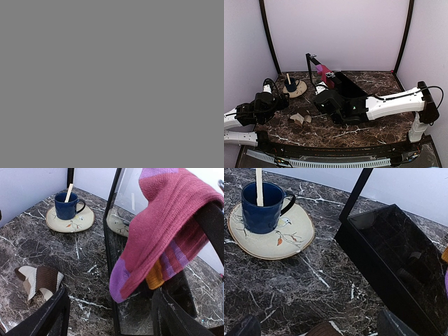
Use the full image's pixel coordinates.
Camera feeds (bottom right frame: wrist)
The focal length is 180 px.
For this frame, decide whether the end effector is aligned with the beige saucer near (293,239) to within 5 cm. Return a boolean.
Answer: False
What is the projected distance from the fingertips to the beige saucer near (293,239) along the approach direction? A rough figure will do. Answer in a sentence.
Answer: Looking down the gripper's axis, the fingertips are behind the beige saucer near (293,239) by 30 cm.
